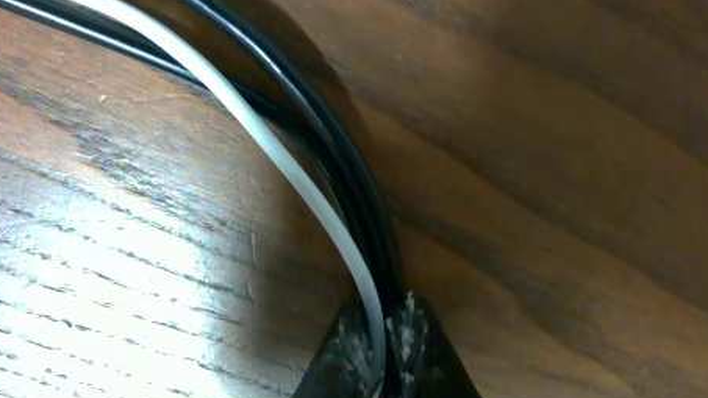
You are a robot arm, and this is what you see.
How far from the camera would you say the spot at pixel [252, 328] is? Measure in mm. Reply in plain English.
Relative to the camera, the spot at pixel [252, 328] sits at a depth of 99mm.
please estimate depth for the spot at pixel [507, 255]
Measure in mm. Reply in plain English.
Relative to the camera, the spot at pixel [507, 255] sits at a depth of 98mm.
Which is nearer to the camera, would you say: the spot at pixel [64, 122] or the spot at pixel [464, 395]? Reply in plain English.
Between the spot at pixel [64, 122] and the spot at pixel [464, 395], the lens is nearest to the spot at pixel [464, 395].
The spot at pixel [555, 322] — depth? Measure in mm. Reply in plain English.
By my estimate, the spot at pixel [555, 322] is 101mm from the camera.
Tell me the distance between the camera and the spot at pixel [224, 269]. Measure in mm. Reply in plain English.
The spot at pixel [224, 269] appears at a camera distance of 96mm.
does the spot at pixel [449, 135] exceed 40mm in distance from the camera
yep
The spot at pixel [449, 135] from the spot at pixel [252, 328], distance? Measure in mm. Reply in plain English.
The distance separating the spot at pixel [449, 135] and the spot at pixel [252, 328] is roughly 52mm.
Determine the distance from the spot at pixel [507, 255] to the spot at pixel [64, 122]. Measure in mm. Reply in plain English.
Between the spot at pixel [507, 255] and the spot at pixel [64, 122], the distance is 84mm.
